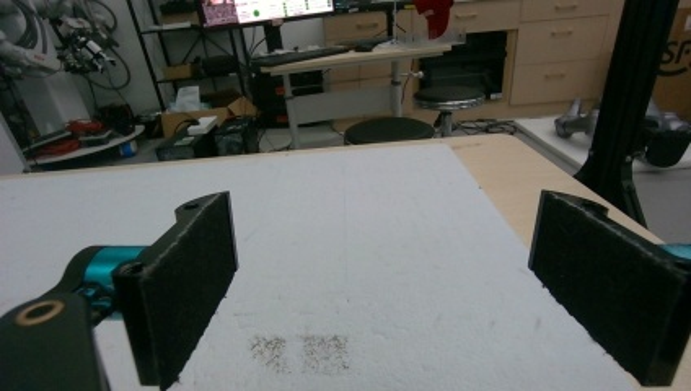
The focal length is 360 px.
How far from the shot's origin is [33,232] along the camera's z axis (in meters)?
0.318

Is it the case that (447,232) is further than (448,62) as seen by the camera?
No

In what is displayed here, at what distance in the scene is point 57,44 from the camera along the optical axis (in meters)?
2.506

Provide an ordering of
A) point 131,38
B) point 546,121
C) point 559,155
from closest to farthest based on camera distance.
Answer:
point 559,155 < point 546,121 < point 131,38

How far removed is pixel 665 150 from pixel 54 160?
11.683 ft

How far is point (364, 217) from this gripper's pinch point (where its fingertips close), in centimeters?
17.7

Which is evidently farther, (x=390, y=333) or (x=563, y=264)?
(x=390, y=333)

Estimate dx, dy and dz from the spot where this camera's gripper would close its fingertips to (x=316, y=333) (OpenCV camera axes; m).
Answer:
(-0.024, 0.067, 0.075)

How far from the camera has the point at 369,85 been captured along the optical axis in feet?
8.754

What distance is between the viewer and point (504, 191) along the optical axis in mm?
350

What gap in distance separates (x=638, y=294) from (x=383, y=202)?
242 millimetres

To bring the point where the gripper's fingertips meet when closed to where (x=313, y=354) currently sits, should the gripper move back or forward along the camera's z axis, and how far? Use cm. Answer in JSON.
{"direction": "forward", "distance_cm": 6.3}

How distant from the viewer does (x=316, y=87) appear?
2.778 meters

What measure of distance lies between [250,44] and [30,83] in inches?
62.01

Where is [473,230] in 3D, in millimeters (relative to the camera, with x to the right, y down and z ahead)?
(94, 26, 260)

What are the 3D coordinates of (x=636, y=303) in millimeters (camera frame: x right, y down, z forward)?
(57, 21, 69)

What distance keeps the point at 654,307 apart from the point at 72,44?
3.334m

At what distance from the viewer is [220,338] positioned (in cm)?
19.0

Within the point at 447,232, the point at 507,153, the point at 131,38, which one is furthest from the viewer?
the point at 131,38

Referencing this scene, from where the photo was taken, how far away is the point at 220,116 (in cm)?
253.2

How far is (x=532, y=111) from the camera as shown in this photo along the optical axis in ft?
8.879

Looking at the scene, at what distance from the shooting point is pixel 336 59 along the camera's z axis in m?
1.431

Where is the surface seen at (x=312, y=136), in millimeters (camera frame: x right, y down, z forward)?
(-256, -458, 2758)

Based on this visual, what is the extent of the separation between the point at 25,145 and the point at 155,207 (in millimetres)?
2766

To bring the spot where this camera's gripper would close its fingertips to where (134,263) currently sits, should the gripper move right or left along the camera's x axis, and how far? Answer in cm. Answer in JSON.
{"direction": "left", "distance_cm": 4.6}

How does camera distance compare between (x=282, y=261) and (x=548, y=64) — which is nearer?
(x=282, y=261)

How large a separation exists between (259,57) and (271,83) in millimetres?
1387
